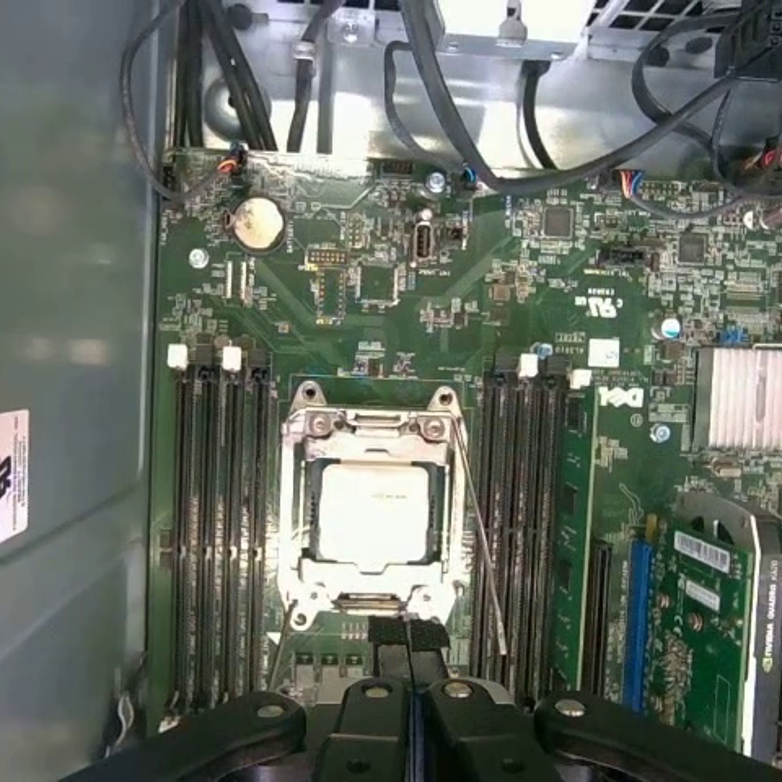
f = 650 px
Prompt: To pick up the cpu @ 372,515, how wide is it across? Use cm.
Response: 4.5 centimeters

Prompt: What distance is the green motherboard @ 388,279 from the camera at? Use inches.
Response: 10.5 inches

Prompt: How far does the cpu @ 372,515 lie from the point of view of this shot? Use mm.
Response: 262 millimeters

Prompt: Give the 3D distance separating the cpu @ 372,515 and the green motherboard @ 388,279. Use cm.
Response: 9.7 centimeters

